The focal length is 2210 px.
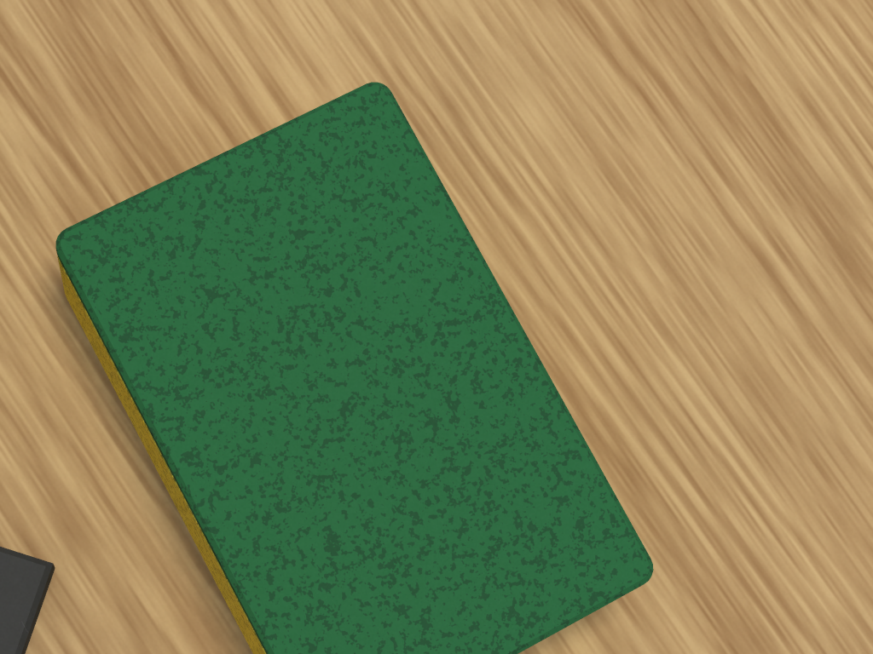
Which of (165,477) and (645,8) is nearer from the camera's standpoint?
(165,477)

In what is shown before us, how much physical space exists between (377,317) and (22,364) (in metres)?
0.082

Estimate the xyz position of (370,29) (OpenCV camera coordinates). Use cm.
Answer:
(-1.5, -6.6, 49.2)

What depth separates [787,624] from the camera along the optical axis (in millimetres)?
474

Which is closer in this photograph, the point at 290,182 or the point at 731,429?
the point at 290,182

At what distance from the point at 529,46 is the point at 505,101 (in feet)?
0.047

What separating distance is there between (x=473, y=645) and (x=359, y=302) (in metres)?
0.071

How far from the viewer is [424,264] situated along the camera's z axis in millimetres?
439

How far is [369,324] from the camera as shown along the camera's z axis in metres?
0.435

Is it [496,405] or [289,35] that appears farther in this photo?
[289,35]

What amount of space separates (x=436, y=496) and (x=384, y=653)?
0.032 meters

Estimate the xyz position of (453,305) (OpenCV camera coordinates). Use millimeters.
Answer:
(3, -4, 438)

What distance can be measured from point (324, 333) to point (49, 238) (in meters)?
0.075

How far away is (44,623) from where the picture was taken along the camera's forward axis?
455 millimetres

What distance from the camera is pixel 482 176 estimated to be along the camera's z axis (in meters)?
0.488

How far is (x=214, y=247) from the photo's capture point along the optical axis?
0.435 meters

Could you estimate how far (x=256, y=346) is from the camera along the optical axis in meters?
0.432

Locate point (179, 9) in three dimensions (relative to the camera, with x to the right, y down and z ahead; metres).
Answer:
(-0.057, -0.070, 0.488)

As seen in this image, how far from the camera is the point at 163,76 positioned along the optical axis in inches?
19.06

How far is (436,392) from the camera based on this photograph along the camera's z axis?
434 mm

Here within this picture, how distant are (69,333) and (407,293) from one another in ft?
0.259
